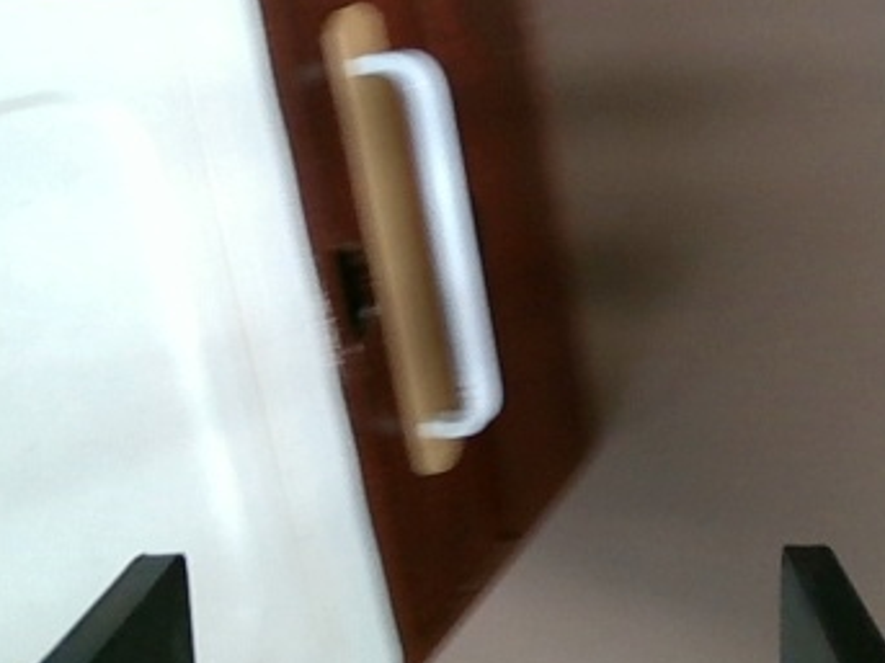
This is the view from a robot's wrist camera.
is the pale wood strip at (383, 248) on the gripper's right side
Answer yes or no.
no
